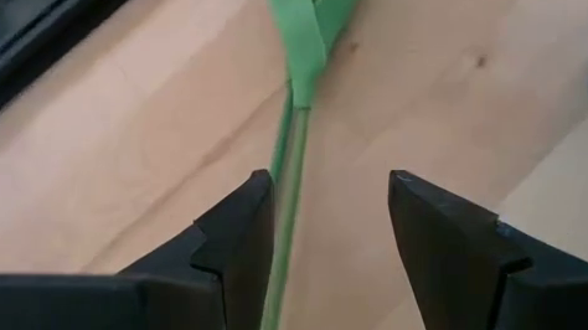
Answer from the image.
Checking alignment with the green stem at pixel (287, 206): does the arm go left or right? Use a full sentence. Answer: Relative to the end effector, the green stem at pixel (287, 206) falls on the left.
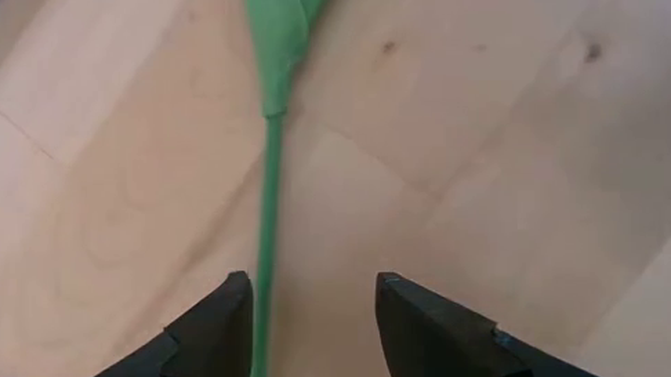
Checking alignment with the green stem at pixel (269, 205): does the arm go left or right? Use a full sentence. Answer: Relative to the end effector, the green stem at pixel (269, 205) falls on the left.
